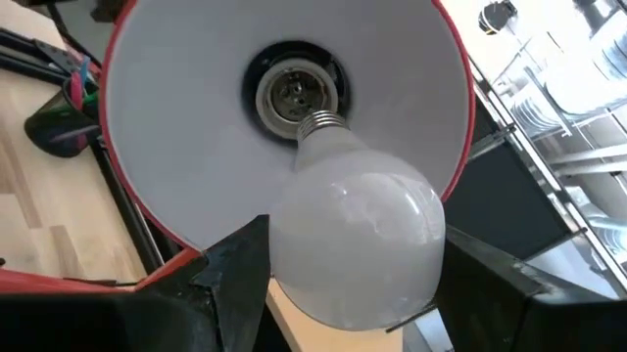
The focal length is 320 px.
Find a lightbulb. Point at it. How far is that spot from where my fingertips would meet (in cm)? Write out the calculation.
Where the fingertips would meet: pixel (347, 231), depth ~ 10.9 cm
Lightbulb: pixel (358, 213), depth ~ 8.3 cm
Forward = object depth - fingertip depth = 8.3 - 10.9 = -2.6 cm
Right of the fingertips ~ 0.0 cm
Down from the fingertips ~ -0.9 cm
Straight-line distance = sqrt(forward**2 + right**2 + down**2) = sqrt((-2.6)**2 + 0.0**2 + (-0.9)**2) = 2.8 cm
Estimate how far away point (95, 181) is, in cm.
52.9
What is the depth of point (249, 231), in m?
0.090
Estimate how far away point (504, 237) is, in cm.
141.1
